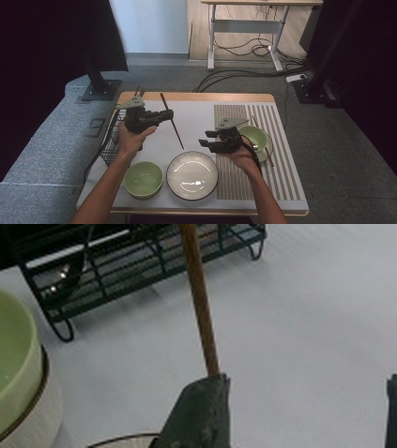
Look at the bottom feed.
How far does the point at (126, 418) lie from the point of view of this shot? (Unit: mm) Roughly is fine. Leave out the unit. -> 315
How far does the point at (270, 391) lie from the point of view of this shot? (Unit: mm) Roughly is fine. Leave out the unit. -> 309
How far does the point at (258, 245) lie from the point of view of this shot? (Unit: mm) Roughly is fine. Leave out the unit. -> 450
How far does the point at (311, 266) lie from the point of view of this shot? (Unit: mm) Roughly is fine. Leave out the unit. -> 412
